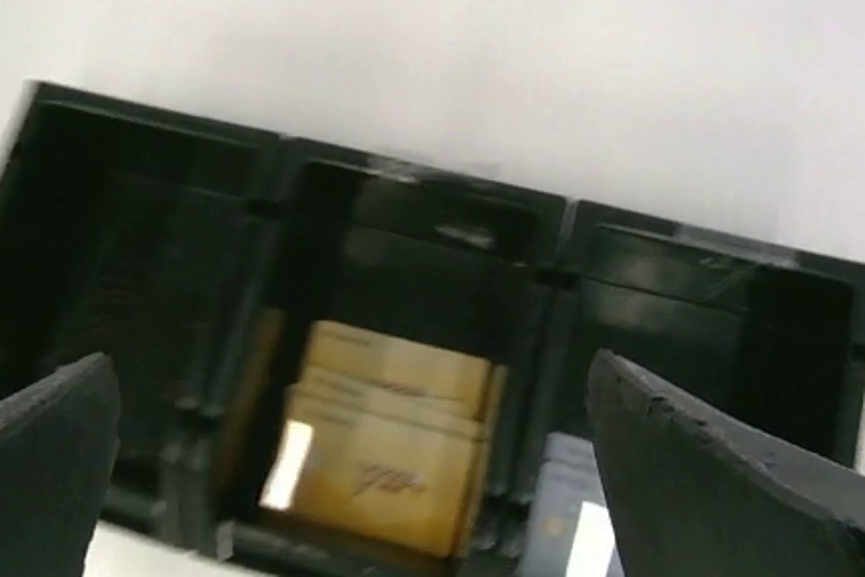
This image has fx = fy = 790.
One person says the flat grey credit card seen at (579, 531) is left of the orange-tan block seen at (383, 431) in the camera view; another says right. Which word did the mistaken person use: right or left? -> left
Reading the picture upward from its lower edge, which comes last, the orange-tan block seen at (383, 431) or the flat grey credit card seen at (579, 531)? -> the orange-tan block
